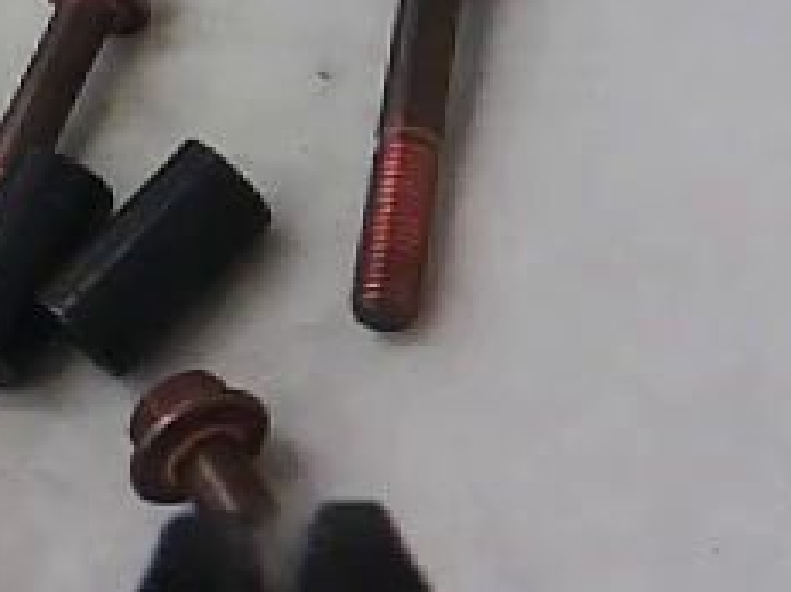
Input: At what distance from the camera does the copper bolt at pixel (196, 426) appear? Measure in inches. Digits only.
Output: 8.9
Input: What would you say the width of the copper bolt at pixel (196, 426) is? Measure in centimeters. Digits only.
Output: 1.7
